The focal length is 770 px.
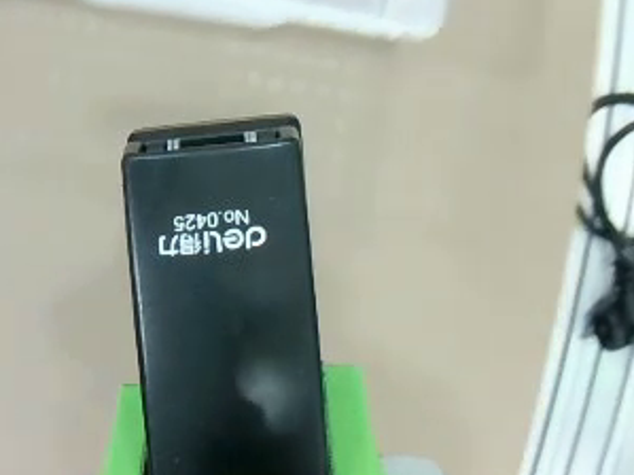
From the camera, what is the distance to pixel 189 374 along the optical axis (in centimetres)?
11.3

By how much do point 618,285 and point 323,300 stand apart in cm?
26.4

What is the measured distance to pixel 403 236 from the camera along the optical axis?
0.396 m

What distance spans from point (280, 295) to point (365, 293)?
285mm

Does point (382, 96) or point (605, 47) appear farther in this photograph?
point (605, 47)

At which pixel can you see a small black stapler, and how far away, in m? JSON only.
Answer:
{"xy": [223, 365], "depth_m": 0.113}

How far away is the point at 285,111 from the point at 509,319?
163mm

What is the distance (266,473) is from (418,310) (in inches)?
11.60

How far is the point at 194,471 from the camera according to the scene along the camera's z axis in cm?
11.2

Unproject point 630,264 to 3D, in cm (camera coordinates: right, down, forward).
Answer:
(23.1, 2.0, 53.5)

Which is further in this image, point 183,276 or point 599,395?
point 599,395

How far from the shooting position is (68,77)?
364mm

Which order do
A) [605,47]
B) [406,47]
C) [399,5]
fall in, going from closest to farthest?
1. [399,5]
2. [406,47]
3. [605,47]

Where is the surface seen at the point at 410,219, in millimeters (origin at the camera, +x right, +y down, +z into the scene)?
(48, -9, 395)

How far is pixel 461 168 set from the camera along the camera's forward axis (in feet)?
1.297

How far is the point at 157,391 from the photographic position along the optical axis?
11.2 centimetres

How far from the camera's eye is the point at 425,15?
1.013 feet

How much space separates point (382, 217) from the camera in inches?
15.48
